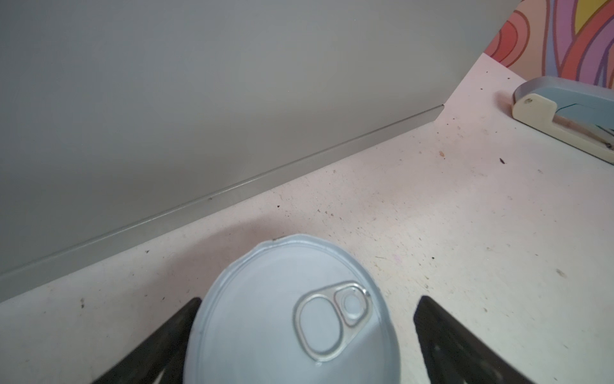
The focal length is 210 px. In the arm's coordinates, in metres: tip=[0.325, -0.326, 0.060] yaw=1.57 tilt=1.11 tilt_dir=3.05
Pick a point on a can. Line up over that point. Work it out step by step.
Can: pixel (293, 319)
Going straight down, the gripper lands at: (307, 312)
Error right in the image ≈ -0.008 m
Error up in the image ≈ -0.004 m
Image right, in the arm's axes = (cos(yaw), sin(yaw)) = (cos(1.57), sin(1.57)) = (0.001, 1.000)
Image up, in the arm's axes = (-sin(yaw), cos(yaw)) = (-1.000, 0.001)
Move = error right × image right + error up × image up = -0.008 × (0.001, 1.000) + (-0.004) × (-1.000, 0.001) = (0.004, -0.008) m
Goal = tip + move = (0.325, -0.326) + (0.004, -0.008) = (0.329, -0.334) m
Length of the move = √(0.004² + (-0.008)²) = 0.009 m
Lined up to begin with (within 0.02 m)? 0.009 < 0.02, so yes
